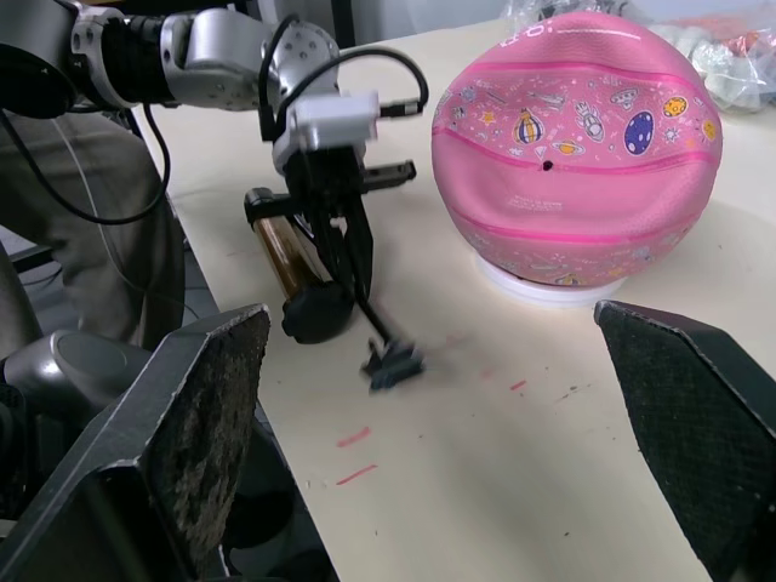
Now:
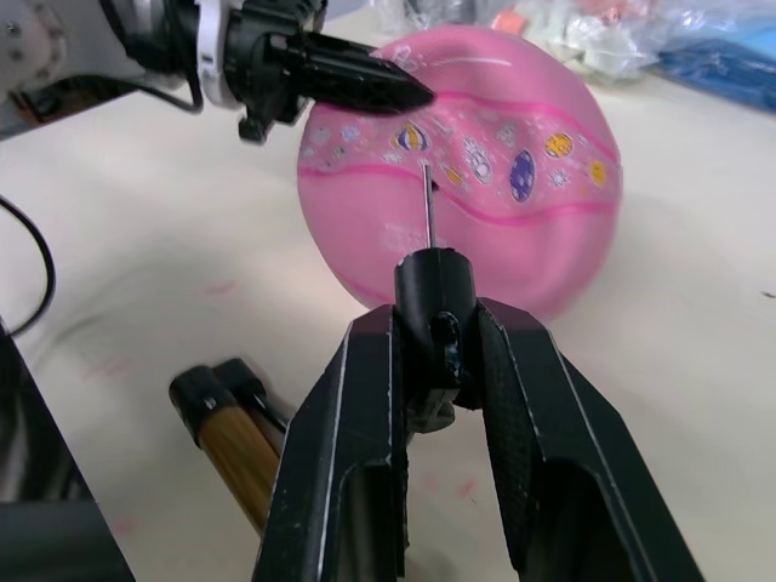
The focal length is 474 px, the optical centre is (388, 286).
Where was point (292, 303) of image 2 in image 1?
[397, 238]
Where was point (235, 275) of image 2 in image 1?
hidden
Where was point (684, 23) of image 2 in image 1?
out of view
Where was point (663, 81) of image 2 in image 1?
out of view
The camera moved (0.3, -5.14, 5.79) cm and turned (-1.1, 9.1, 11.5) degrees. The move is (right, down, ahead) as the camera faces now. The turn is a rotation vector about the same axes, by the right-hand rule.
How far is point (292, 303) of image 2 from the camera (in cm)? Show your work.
Match in image 1: (397, 238)
Lens distortion: small
Corrected for the turn = (397, 238) rotated by (1.1, -9.1, -11.5) degrees = (311, 235)
Parallax in y = 235 - 303 = -68 px
Pixels from centre = 235 - 286 = -51 px
Depth = (focal length · move down - pixels from centre · move ahead) / parallax = (474 · (-5.14) - (-51) · 5.79) / (-68) = (-2436.36 - (-295.29)) / (-68) = -2141.07 / (-68) = 31.5 cm
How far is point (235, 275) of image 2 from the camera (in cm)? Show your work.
Match in image 1: hidden, so can't triangulate
Estimated depth ≈ 34.0 cm
